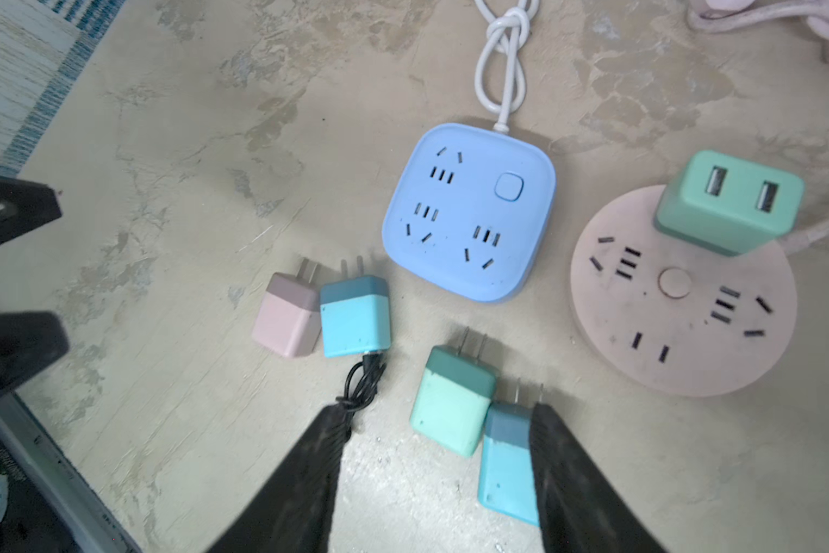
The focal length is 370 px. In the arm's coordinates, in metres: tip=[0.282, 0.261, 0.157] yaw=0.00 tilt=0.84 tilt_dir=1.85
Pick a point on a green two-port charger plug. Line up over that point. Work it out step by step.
Green two-port charger plug: at (728, 205)
Where the gripper would land: (495, 391)
Offset right in the picture ≈ 0.106 m
Offset up in the picture ≈ 0.071 m
Picture right, in the arm's axes = (cos(yaw), sin(yaw)) = (cos(0.00), sin(0.00)) = (1.000, 0.000)
Picture up, in the arm's axes = (-sin(yaw), cos(yaw)) = (0.000, 1.000)
Move = offset right × picture right + offset up × picture up = 0.106 × (1.000, 0.000) + 0.071 × (0.000, 1.000) = (0.106, 0.071) m
Goal = tip + move = (0.282, 0.261) + (0.106, 0.071) = (0.388, 0.332) m
Distance to move = √(0.106² + 0.071²) = 0.128 m
Already lined up (within 0.02 m)? 0.128 ≥ 0.02, so no
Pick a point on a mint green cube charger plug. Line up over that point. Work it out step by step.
Mint green cube charger plug: at (451, 404)
Where the gripper would land: (495, 391)
Offset right in the picture ≈ -0.024 m
Offset up in the picture ≈ -0.006 m
Picture right, in the arm's axes = (cos(yaw), sin(yaw)) = (cos(0.00), sin(0.00)) = (1.000, 0.000)
Picture up, in the arm's axes = (-sin(yaw), cos(yaw)) = (0.000, 1.000)
Move = offset right × picture right + offset up × picture up = -0.024 × (1.000, 0.000) + (-0.006) × (0.000, 1.000) = (-0.024, -0.006) m
Goal = tip + move = (0.282, 0.261) + (-0.024, -0.006) = (0.258, 0.255) m
Distance to move = √((-0.024)² + (-0.006)²) = 0.025 m
Already lined up (within 0.02 m)? 0.025 ≥ 0.02, so no
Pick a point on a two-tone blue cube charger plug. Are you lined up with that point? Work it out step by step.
Two-tone blue cube charger plug: at (505, 465)
Where the gripper would land: (495, 391)
Offset right in the picture ≈ 0.004 m
Offset up in the picture ≈ -0.033 m
Picture right, in the arm's axes = (cos(yaw), sin(yaw)) = (cos(0.00), sin(0.00)) = (1.000, 0.000)
Picture up, in the arm's axes = (-sin(yaw), cos(yaw)) = (0.000, 1.000)
Move = offset right × picture right + offset up × picture up = 0.004 × (1.000, 0.000) + (-0.033) × (0.000, 1.000) = (0.004, -0.033) m
Goal = tip + move = (0.282, 0.261) + (0.004, -0.033) = (0.286, 0.228) m
Distance to move = √(0.004² + (-0.033)²) = 0.033 m
Lined up (within 0.02 m)? 0.033 ≥ 0.02, so no
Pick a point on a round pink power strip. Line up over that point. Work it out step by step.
Round pink power strip: at (678, 318)
Where the gripper would land: (495, 391)
Offset right in the picture ≈ 0.094 m
Offset up in the picture ≈ 0.034 m
Picture right, in the arm's axes = (cos(yaw), sin(yaw)) = (cos(0.00), sin(0.00)) = (1.000, 0.000)
Picture up, in the arm's axes = (-sin(yaw), cos(yaw)) = (0.000, 1.000)
Move = offset right × picture right + offset up × picture up = 0.094 × (1.000, 0.000) + 0.034 × (0.000, 1.000) = (0.094, 0.034) m
Goal = tip + move = (0.282, 0.261) + (0.094, 0.034) = (0.376, 0.295) m
Distance to move = √(0.094² + 0.034²) = 0.100 m
Already lined up (within 0.02 m)? 0.100 ≥ 0.02, so no
